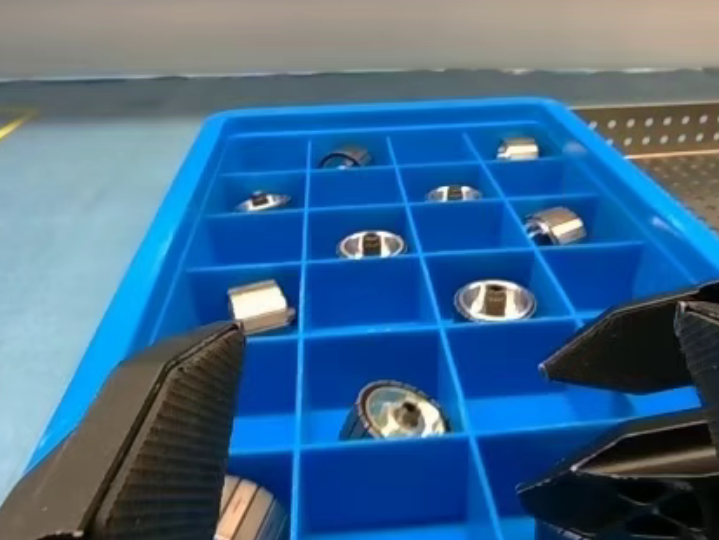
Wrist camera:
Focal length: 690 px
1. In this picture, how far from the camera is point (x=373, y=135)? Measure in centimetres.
43.5
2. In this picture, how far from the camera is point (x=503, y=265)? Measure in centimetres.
30.2
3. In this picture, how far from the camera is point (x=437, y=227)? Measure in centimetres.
35.1
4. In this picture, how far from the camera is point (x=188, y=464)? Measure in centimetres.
8.4
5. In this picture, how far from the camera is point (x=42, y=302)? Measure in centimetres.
35.5
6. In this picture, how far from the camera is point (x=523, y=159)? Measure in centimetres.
39.8
